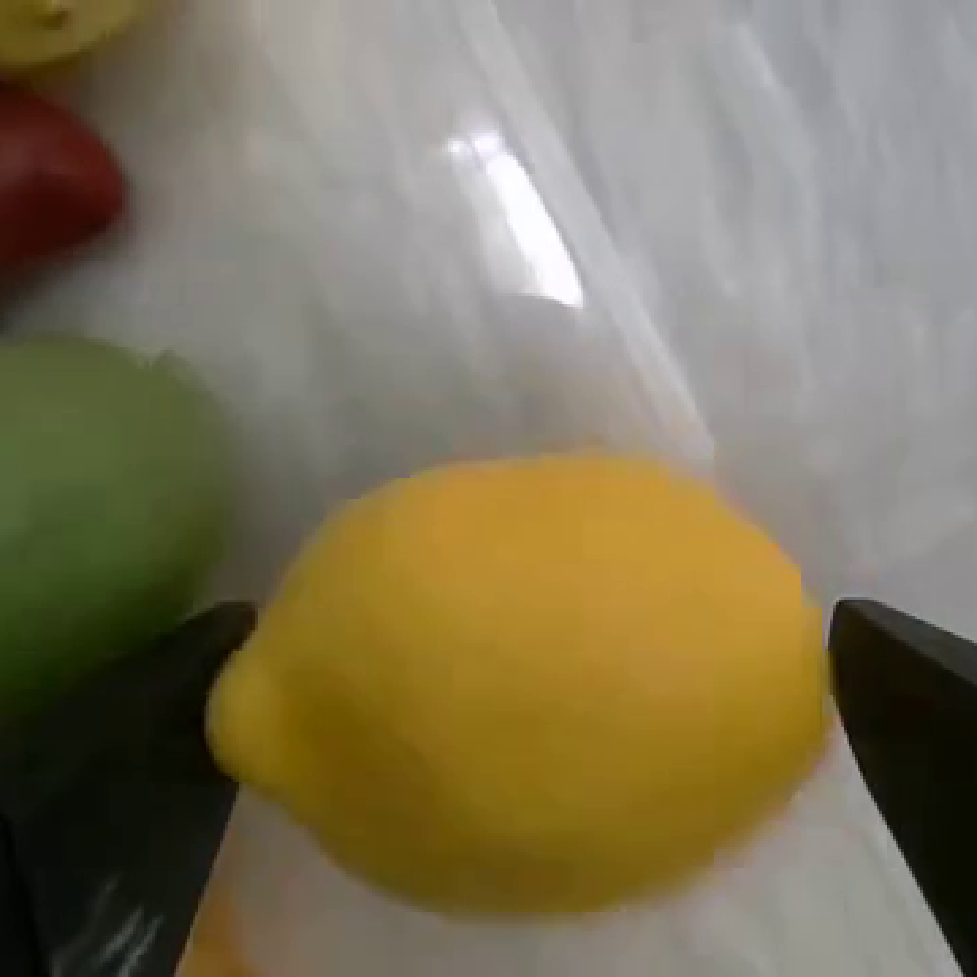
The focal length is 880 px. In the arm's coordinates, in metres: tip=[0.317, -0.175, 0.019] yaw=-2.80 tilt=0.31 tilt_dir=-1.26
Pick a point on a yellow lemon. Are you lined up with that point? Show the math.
Yellow lemon: at (519, 677)
Going straight down, the gripper lands at: (533, 641)
Error right in the image ≈ -0.004 m
Error up in the image ≈ 0.001 m
Image right, in the arm's axes = (cos(yaw), sin(yaw)) = (cos(-2.80), sin(-2.80)) = (-0.942, -0.335)
Image up, in the arm's axes = (-sin(yaw), cos(yaw)) = (0.335, -0.942)
Move = error right · image right + error up · image up = -0.004 · (-0.942, -0.335) + 0.001 · (0.335, -0.942) = (0.004, 0.000) m
Goal = tip + move = (0.317, -0.175) + (0.004, 0.000) = (0.321, -0.175) m
Length of the move = √(0.004² + 0.000²) = 0.004 m
Lined up (within 0.02 m)? 0.004 < 0.02, so yes
